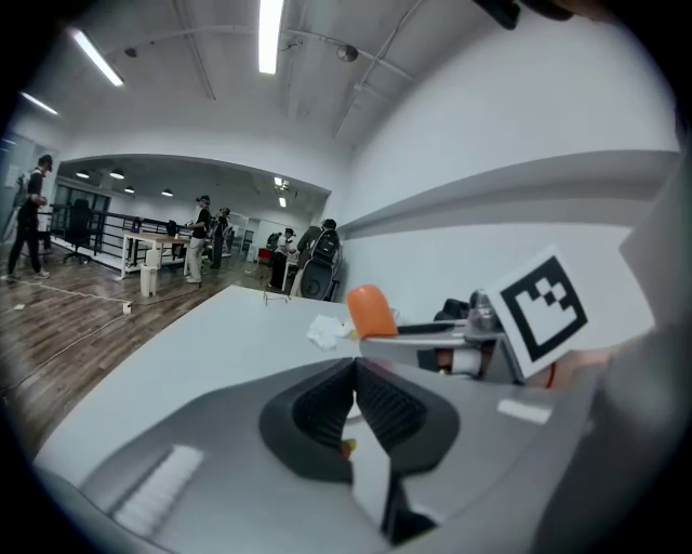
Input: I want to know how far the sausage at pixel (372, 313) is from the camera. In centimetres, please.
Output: The depth is 17.9 centimetres.
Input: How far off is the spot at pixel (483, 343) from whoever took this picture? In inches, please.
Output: It's roughly 3.8 inches from the lens.
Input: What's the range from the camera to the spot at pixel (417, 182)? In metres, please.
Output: The depth is 0.856 metres.
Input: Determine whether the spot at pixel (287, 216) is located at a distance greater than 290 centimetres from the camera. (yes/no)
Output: yes
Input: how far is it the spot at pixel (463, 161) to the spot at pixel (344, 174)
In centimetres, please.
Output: It's about 230.5 centimetres.
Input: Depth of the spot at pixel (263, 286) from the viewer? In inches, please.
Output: Depth: 124.1 inches.
